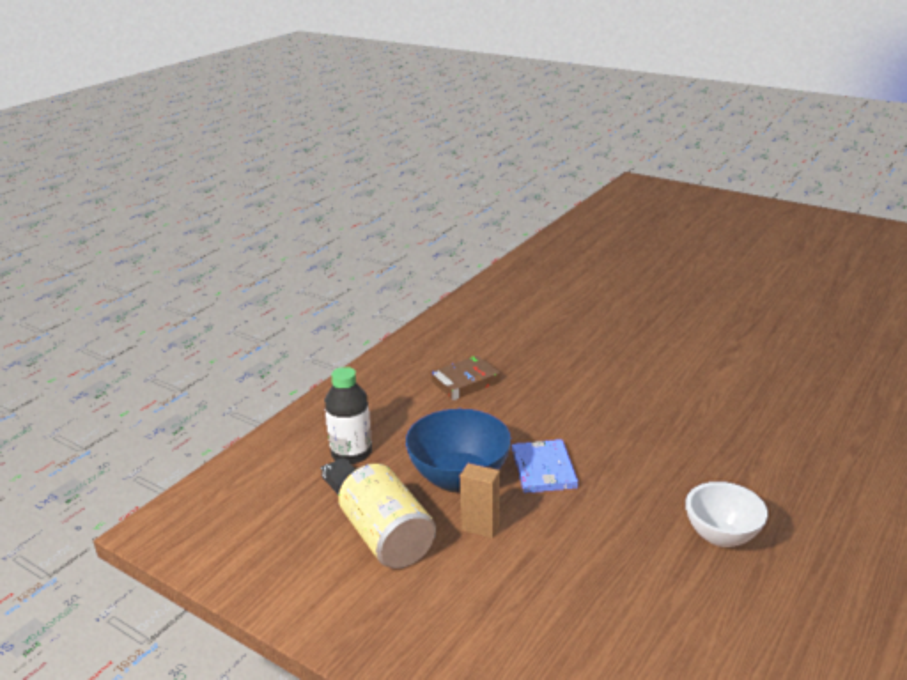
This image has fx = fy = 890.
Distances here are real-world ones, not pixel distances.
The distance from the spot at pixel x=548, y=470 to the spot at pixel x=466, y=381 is 0.225 metres.
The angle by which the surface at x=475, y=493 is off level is 90°.
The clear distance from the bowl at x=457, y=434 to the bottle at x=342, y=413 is 0.060 metres.
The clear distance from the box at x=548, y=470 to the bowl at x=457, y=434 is 0.025 metres.
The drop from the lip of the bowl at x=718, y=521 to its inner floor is 0.038 metres.
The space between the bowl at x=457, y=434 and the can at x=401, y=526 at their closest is 0.030 metres.
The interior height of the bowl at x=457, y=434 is 0.052 metres.
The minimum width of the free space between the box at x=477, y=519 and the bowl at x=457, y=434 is 0.018 metres.
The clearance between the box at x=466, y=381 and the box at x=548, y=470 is 0.146 metres.
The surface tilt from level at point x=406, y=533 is 90°.
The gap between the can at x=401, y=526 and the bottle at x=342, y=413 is 0.095 metres.
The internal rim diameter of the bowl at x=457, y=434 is 0.128 metres.
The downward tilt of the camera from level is 30°.
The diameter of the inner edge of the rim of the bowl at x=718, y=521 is 0.079 metres.
